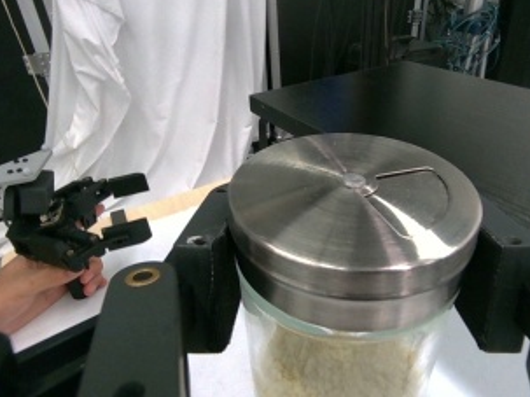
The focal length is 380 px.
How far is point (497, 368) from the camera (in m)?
0.34
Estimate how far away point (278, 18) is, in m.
1.84
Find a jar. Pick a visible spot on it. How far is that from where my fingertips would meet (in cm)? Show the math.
Where the fingertips would meet: at (334, 208), depth ≈ 11.2 cm
Jar: at (357, 208), depth ≈ 7.4 cm
Forward = object depth − fingertip depth = 7.4 − 11.2 = -3.8 cm
Right of the fingertips ≈ 0.2 cm
Down from the fingertips ≈ -0.2 cm
Distance = √(forward² + right² + down²) = √((-3.8)² + 0.2² + (-0.2)²) = 3.8 cm
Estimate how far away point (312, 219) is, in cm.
7.1
